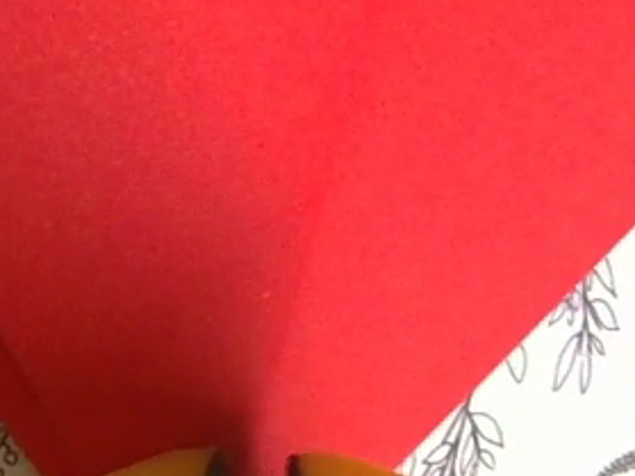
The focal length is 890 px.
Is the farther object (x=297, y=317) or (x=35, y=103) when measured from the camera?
(x=297, y=317)

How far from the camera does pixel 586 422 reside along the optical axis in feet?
0.428

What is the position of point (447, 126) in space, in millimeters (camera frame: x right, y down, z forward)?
(15, -13, 106)

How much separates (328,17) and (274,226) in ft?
0.076

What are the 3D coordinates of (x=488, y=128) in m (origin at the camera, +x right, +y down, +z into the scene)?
(0.021, -0.013, 0.110)

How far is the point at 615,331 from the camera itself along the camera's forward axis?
0.429ft

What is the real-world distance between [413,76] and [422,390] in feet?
0.125

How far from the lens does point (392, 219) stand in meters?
0.104

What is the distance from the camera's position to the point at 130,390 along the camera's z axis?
88 millimetres

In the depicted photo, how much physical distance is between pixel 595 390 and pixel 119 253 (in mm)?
76

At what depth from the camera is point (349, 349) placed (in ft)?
0.340

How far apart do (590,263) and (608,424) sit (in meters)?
0.025

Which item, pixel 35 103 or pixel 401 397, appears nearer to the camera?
pixel 35 103

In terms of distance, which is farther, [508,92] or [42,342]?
[508,92]

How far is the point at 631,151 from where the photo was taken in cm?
12.6

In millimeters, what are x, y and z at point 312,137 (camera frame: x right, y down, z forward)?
(-1, -11, 95)

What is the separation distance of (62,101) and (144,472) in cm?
3.6

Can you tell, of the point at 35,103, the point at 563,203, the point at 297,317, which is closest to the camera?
the point at 35,103

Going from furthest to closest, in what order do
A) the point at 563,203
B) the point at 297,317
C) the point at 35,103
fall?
the point at 563,203 > the point at 297,317 > the point at 35,103

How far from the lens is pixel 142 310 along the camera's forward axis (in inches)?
3.45

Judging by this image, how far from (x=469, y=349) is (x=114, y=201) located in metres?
0.052

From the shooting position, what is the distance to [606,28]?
0.391 feet

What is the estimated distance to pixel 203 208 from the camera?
0.089 m
